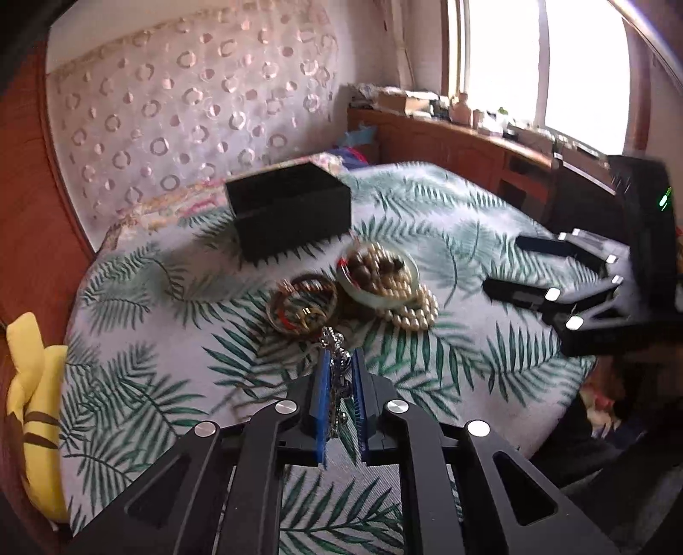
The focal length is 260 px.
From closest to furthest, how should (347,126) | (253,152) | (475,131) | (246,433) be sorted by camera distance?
(246,433), (475,131), (253,152), (347,126)

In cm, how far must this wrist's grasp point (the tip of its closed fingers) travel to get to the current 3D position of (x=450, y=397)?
9.1

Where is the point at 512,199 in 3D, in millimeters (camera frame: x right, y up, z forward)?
(996, 533, 1229)

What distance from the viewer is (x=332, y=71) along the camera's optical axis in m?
1.61

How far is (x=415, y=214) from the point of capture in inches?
13.28

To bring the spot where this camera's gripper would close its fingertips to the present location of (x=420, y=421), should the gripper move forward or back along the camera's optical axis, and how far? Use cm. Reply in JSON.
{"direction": "back", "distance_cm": 6.2}

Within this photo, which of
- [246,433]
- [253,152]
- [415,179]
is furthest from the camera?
[253,152]

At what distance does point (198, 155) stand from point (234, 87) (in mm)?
601

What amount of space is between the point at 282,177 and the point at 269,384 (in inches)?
11.04

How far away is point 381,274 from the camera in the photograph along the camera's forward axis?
0.21 metres

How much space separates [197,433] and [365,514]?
11.4 cm

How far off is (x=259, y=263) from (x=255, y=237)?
0.105 feet

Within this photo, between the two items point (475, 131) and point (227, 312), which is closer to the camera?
point (227, 312)

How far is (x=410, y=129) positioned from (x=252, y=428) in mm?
1871

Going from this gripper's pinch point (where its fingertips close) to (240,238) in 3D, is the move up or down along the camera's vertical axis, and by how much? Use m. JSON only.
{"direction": "up", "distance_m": 0.086}

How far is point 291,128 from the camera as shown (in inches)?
71.72

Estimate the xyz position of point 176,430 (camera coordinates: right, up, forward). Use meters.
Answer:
(-0.118, -0.100, 0.141)

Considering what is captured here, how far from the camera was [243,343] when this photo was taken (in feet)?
0.65

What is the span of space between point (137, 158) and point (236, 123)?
82.1cm

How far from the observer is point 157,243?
0.32m

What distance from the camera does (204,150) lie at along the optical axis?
160.3 centimetres

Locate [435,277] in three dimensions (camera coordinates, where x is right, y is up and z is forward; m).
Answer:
(0.093, 0.013, 0.248)

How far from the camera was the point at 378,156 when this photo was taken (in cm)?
184.7

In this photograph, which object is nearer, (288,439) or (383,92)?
(288,439)

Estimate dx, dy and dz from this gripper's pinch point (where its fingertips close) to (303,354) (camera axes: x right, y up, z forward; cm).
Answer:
(-2.8, -1.3, 6.1)

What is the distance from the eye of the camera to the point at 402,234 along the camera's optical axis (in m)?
0.30

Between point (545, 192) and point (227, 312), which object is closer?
point (227, 312)
